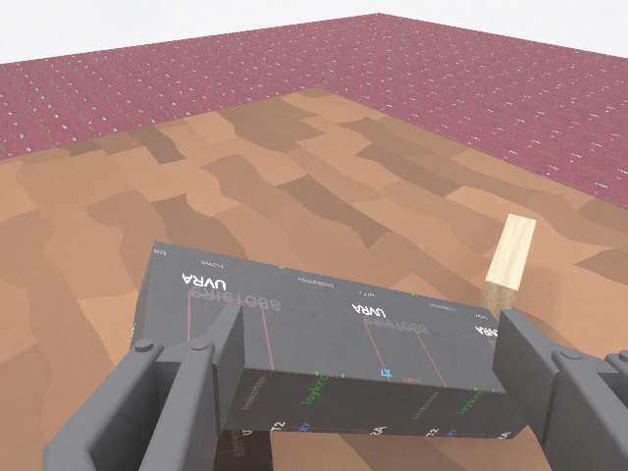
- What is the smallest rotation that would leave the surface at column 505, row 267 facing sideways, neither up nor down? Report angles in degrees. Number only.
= 90
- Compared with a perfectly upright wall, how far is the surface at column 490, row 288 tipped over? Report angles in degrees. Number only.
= 0
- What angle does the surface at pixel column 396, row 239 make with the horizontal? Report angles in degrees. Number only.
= 0
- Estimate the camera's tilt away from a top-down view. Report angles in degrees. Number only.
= 54
